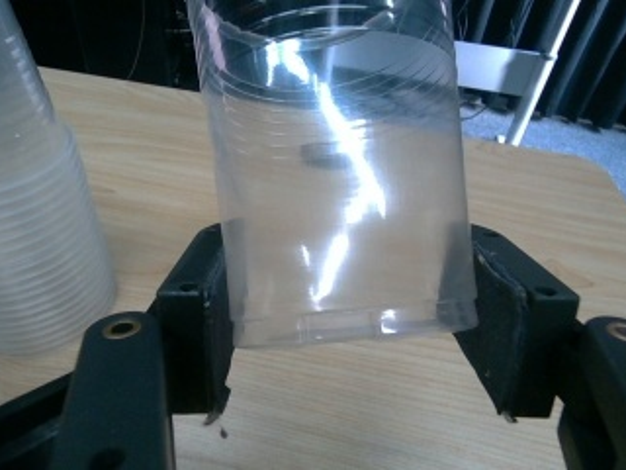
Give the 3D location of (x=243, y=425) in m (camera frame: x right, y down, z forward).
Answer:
(-0.030, 0.082, 0.183)

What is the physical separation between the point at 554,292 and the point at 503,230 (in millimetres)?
256

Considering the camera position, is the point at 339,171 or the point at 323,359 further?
the point at 323,359

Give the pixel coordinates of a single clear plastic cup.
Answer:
(339, 177)

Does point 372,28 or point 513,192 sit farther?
point 513,192

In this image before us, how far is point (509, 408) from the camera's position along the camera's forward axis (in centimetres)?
7.8

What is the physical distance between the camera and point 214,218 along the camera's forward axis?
11.40 inches

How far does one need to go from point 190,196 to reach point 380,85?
0.823 ft

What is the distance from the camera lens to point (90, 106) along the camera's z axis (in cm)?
40.4

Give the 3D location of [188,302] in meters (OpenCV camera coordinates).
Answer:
(-0.020, 0.011, 0.070)

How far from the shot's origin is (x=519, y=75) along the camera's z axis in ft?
4.956

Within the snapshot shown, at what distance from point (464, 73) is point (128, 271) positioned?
160.5 cm

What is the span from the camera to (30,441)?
5.9 centimetres

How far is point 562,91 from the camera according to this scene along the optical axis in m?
1.931

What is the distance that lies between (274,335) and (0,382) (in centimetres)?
17.6

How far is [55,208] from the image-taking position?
0.167m

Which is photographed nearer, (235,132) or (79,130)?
(235,132)

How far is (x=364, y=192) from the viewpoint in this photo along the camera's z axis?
7.8 centimetres
